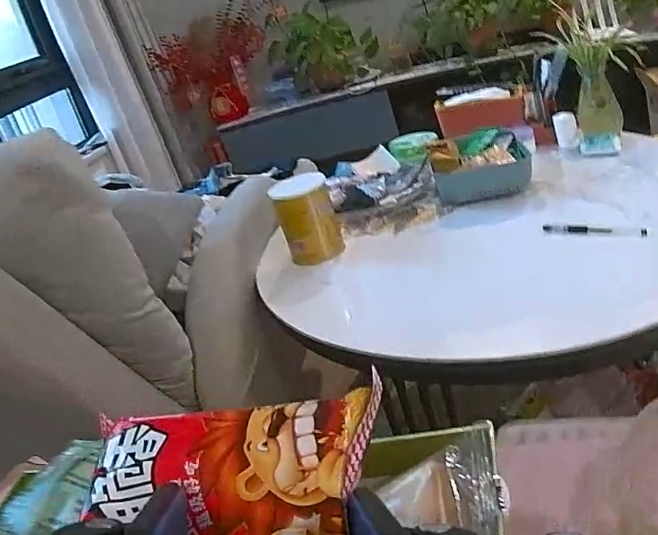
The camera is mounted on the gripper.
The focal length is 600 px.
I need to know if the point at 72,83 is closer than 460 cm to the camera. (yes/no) yes
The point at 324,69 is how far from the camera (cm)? 218.2 cm
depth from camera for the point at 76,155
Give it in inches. 20.7 in
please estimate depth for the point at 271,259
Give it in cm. 92.5 cm
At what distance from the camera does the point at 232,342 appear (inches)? 30.0 in
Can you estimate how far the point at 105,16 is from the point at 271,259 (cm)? 162.1 cm
